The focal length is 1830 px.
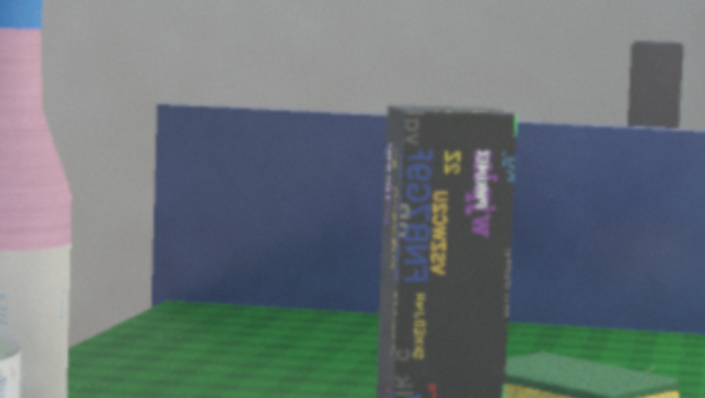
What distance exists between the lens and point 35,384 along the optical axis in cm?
85.1

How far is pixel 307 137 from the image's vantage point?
1388 millimetres

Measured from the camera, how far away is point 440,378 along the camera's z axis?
2.231 feet

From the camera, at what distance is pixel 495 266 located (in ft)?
2.227

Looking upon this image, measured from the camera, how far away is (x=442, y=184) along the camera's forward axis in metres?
0.672

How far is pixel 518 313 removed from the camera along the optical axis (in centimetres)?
136.7

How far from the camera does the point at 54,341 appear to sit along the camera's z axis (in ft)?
2.813

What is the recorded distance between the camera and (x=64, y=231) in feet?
2.816

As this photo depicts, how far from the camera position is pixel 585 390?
3.165 ft
